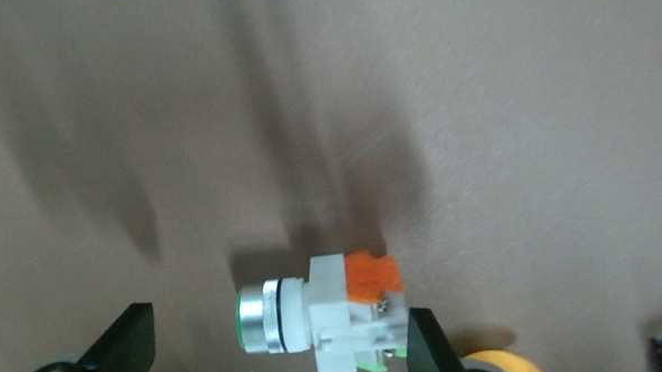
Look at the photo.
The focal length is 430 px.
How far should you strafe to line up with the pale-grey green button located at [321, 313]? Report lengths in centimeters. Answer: Right: 1.5 centimeters
